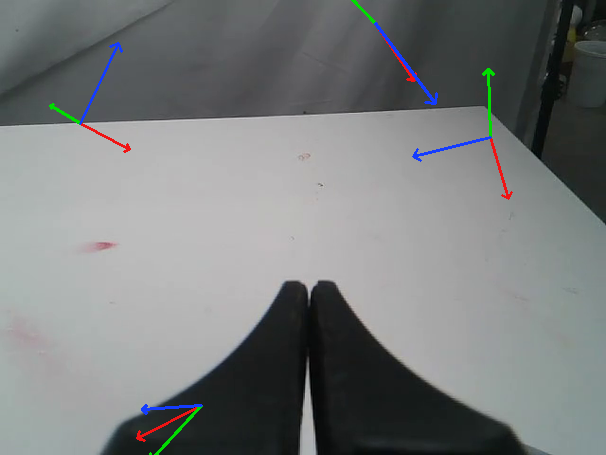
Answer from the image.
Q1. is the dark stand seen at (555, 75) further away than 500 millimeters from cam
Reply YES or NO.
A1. YES

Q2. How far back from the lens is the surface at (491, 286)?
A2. 379 millimeters

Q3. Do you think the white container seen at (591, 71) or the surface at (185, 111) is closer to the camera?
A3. The surface at (185, 111)

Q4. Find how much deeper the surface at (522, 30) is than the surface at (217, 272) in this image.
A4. 554 millimeters

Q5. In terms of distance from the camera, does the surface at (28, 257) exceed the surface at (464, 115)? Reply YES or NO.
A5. NO

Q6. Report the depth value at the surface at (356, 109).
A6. 1012 millimeters

